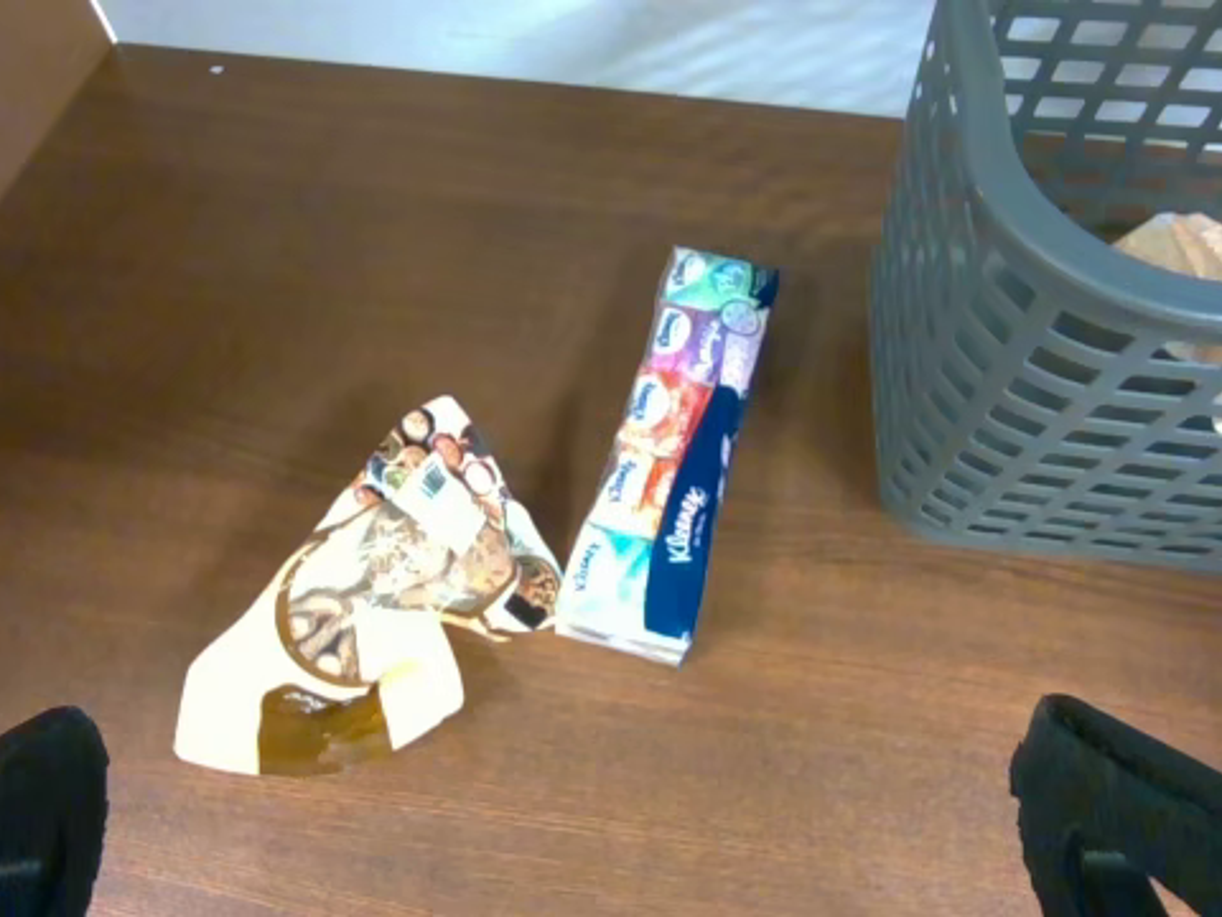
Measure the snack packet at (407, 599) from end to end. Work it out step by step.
True size ≈ 19.1 cm
Edges: (258, 773), (504, 487)
Size in the image = sqrt((504 - 258)^2 + (773 - 487)^2) = 377 px
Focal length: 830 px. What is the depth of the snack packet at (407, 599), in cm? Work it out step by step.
Distance from the camera = focal length * true size / size in the image = 830 * 19.1 / 377 = 42.1 cm
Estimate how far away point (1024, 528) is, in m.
0.454
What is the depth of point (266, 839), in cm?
42.8
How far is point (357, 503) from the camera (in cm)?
43.8
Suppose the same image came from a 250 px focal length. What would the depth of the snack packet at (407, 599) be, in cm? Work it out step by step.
Distance from the camera = focal length * true size / size in the image = 250 * 19.1 / 377 = 12.7 cm
